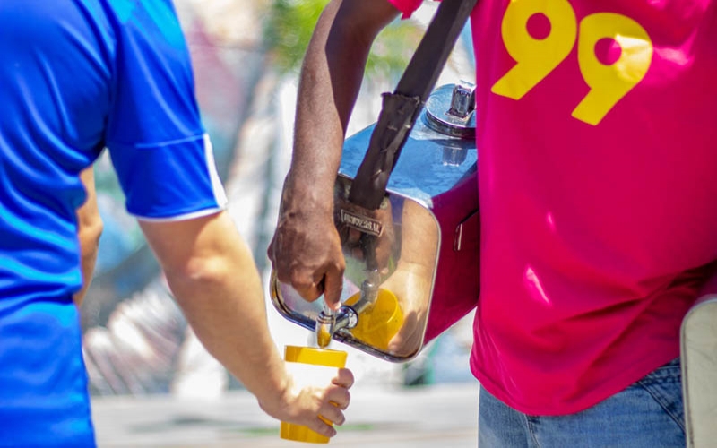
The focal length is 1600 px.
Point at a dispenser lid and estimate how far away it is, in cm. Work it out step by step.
Location: (453, 110)
Endpoints: (452, 84), (453, 136)
Apparent span = sqrt((453 - 452)**2 + (136 - 84)**2) = 52 px
Real span ~ 7.1 cm
Distance from the camera = focal length * real span / apparent span = 1600 * 7.1 / 52 = 218.5 cm
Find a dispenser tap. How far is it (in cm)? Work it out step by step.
Location: (346, 312)
Endpoints: (316, 340), (378, 280)
Apparent span = sqrt((378 - 316)**2 + (340 - 280)**2) = 86 px
Real span ~ 11.5 cm
Distance from the camera = focal length * real span / apparent span = 1600 * 11.5 / 86 = 214.0 cm
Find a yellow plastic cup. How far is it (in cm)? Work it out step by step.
Location: (315, 361)
Endpoints: (300, 441), (316, 348)
Apparent span = sqrt((316 - 300)**2 + (441 - 348)**2) = 94 px
Real span ~ 12.3 cm
Distance from the camera = focal length * real span / apparent span = 1600 * 12.3 / 94 = 209.4 cm
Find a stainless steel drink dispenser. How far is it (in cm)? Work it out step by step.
Location: (405, 238)
Endpoints: (359, 348), (472, 85)
Apparent span = sqrt((472 - 359)**2 + (348 - 85)**2) = 286 px
Real span ~ 37.5 cm
Distance from the camera = focal length * real span / apparent span = 1600 * 37.5 / 286 = 209.8 cm
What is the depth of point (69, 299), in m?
1.797
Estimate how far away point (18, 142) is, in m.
1.699
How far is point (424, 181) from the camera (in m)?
2.074
